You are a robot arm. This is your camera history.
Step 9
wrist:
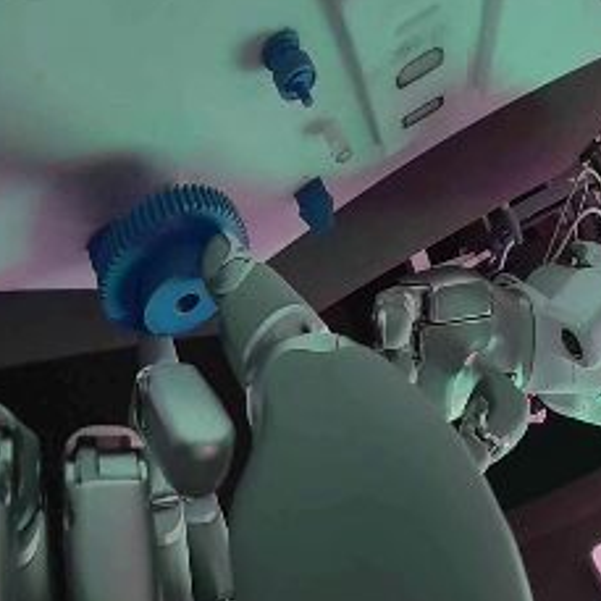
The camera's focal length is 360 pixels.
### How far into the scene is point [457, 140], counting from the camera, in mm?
261 mm

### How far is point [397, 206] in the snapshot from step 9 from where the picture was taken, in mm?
343 mm

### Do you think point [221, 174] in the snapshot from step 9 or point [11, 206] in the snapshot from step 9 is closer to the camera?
point [11, 206] in the snapshot from step 9

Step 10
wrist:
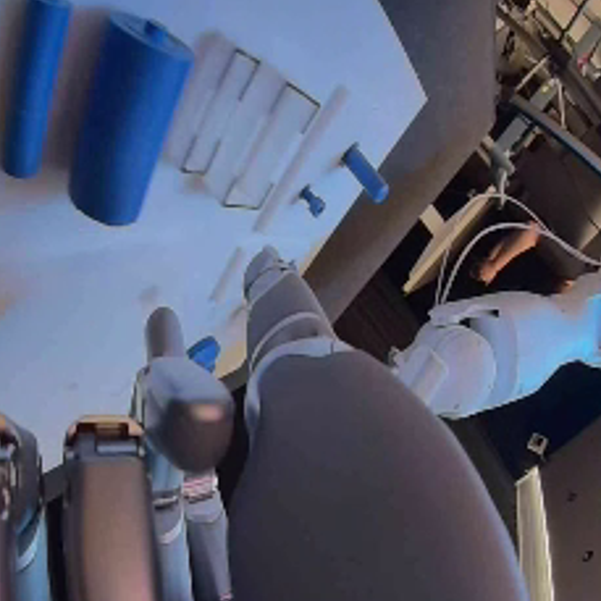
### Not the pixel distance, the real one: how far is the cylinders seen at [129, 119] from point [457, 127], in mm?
520 mm

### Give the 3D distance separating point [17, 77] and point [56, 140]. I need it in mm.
35 mm

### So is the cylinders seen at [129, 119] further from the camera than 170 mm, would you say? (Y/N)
N

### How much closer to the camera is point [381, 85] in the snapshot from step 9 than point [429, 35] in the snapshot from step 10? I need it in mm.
122 mm

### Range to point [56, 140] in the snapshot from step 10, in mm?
114 mm

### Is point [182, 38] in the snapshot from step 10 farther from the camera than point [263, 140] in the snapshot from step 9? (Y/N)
N

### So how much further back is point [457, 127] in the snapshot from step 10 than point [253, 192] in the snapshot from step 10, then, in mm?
292 mm

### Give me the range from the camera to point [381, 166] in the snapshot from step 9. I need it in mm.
244 mm

